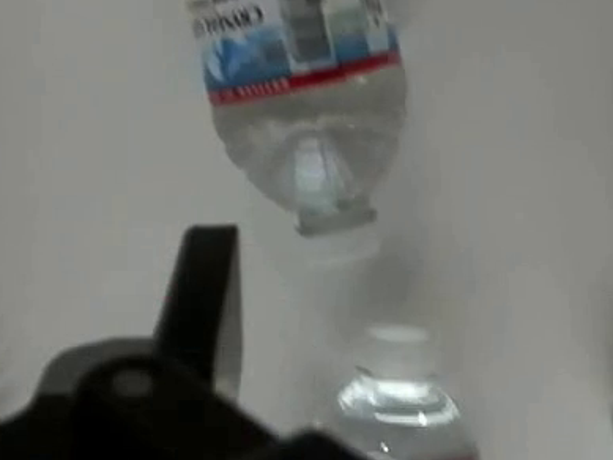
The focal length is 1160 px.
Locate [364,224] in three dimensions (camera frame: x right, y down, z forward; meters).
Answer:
(0.019, -0.002, 0.380)

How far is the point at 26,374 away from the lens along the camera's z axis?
42.8 cm

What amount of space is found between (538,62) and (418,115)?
0.152 ft

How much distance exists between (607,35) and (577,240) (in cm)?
7.4

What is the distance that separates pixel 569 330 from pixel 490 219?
5.0 centimetres

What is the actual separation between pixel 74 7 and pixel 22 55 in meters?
0.025

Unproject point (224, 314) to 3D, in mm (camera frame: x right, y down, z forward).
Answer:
(-10, 10, 137)

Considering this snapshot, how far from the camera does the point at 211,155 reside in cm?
41.2

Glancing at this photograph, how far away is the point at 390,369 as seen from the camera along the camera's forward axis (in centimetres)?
42.0

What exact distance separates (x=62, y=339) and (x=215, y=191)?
0.256ft

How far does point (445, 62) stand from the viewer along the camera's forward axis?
405 millimetres

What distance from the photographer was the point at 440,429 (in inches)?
15.58

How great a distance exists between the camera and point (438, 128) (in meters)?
0.409

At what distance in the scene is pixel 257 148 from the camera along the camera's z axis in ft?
1.180

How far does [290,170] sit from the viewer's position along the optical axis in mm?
363

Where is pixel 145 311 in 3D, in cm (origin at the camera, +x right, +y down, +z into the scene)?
(-5.8, 2.9, 42.3)

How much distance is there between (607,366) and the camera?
1.386 feet
